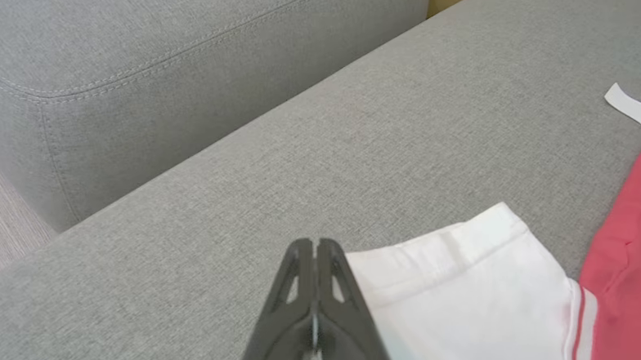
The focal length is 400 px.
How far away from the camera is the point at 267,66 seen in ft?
1.39

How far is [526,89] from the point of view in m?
0.31

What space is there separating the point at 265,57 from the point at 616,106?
1.010 feet

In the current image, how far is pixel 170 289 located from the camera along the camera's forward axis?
198 mm

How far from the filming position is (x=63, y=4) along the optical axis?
1.155ft

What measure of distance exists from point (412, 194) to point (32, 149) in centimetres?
31.4

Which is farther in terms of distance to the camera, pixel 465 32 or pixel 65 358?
pixel 465 32

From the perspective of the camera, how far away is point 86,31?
34.2 cm

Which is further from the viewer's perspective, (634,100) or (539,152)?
(634,100)

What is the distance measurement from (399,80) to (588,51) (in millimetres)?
172

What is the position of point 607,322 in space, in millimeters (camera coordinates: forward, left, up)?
(194, -145, -72)

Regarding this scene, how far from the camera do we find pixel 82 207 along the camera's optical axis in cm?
36.5

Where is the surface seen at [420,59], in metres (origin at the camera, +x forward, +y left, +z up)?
(0.330, -0.080, 0.096)

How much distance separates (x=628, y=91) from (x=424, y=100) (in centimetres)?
16.6

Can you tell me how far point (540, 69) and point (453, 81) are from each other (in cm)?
7.6

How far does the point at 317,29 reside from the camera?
1.483 feet

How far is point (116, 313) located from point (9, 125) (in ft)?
0.78

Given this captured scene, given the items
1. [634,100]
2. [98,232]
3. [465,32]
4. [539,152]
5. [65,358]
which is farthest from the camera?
[465,32]

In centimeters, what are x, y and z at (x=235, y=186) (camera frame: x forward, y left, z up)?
(24.4, 5.2, -0.4)

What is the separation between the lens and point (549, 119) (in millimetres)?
287

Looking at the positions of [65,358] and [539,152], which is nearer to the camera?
[65,358]

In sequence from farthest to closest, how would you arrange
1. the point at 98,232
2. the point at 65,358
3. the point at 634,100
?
the point at 634,100
the point at 98,232
the point at 65,358

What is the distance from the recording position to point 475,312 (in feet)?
0.62
